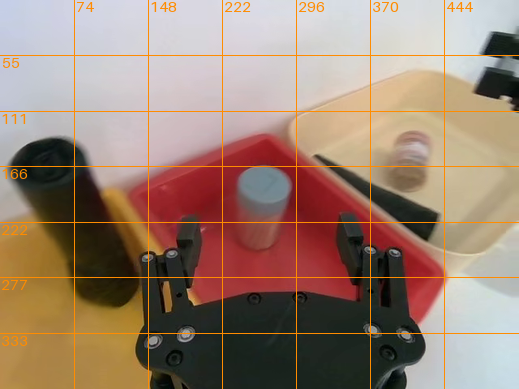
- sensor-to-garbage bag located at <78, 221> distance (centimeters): 20
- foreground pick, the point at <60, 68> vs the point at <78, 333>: point at <60, 68>
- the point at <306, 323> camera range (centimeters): 11
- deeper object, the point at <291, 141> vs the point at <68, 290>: point at <291, 141>
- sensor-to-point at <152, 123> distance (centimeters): 29
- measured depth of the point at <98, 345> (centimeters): 27
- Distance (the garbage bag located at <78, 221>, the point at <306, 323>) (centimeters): 16
